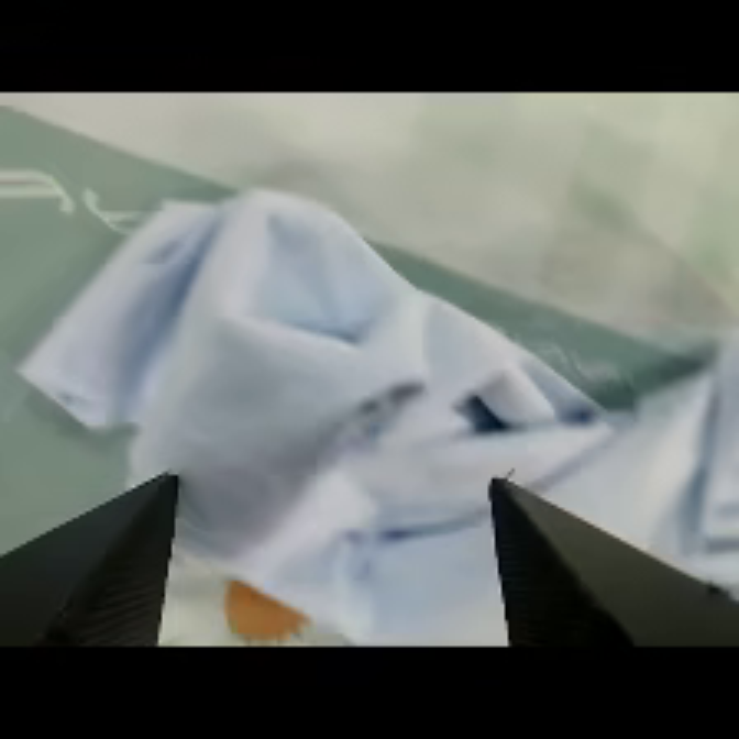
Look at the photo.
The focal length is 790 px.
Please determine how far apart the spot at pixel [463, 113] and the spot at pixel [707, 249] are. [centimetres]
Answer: About 15.0 centimetres.
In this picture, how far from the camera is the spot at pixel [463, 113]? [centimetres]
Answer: Looks like 27.7 centimetres.
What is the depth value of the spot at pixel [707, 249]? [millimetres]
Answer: Its depth is about 357 millimetres.
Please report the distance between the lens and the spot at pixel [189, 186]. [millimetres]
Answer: Close to 233 millimetres.
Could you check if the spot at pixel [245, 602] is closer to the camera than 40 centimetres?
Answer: Yes.
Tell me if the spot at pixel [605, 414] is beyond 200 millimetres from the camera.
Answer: Yes.
